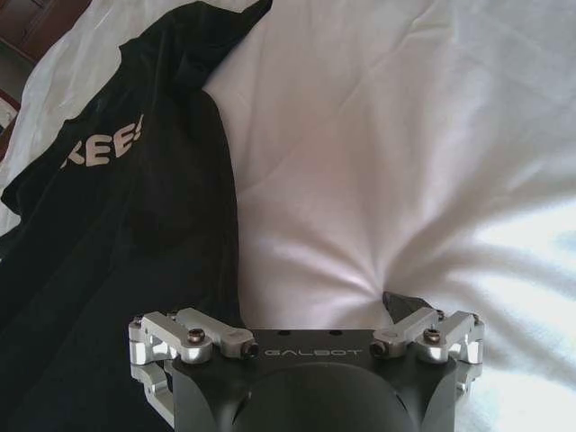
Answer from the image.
What is the distance between the point at [132, 22] and the point at [21, 322], measured point to point? [cm] -> 64.7 cm
Tell me how far into the scene the point at [175, 19] sits, measured from the camera. [cm] -> 52.9 cm
Judging from the image, how far is the point at [175, 19] from the point at [199, 323]? [cm] -> 53.6 cm
Out of the point at [319, 286] and the point at [132, 22], which is closer in? -> The point at [319, 286]
